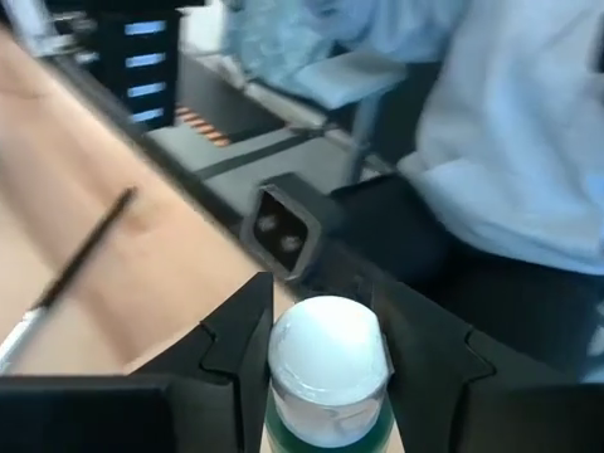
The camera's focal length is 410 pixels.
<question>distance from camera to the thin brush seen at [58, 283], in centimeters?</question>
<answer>20.1 cm.</answer>
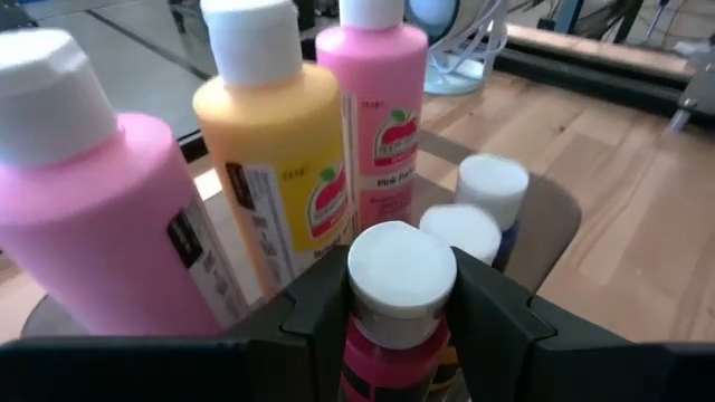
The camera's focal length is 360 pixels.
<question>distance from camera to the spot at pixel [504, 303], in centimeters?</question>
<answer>6.8 cm.</answer>
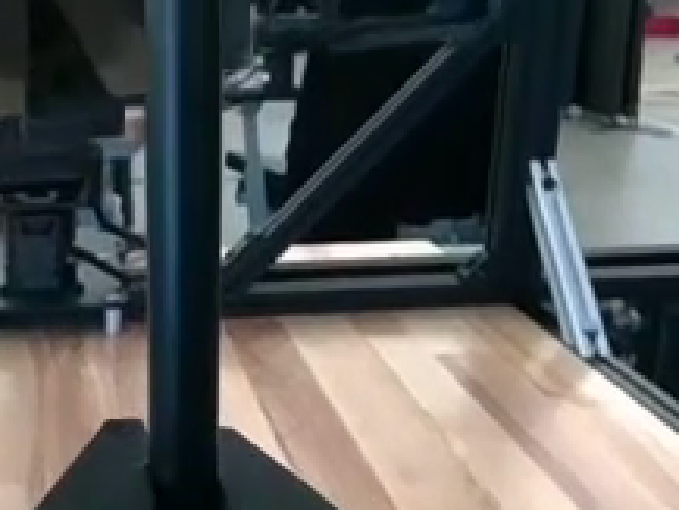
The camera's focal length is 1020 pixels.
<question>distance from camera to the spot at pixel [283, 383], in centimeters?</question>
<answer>67.3 cm.</answer>
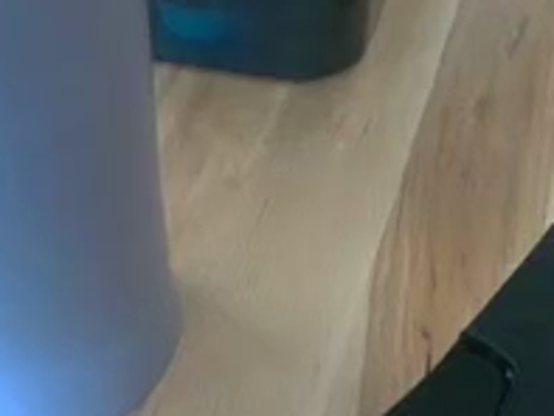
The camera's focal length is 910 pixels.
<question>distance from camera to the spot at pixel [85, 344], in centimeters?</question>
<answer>20.4 cm.</answer>
